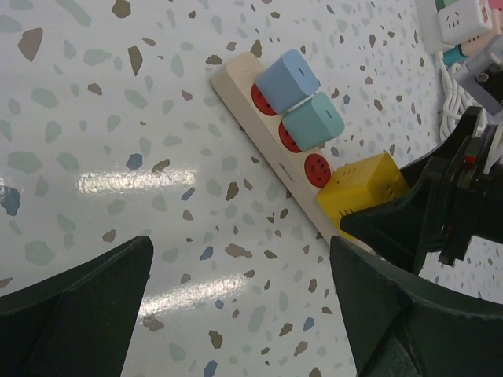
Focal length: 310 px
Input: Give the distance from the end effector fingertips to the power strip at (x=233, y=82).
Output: Looks like 18.3 cm.
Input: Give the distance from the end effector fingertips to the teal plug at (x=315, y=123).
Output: Looks like 16.5 cm.
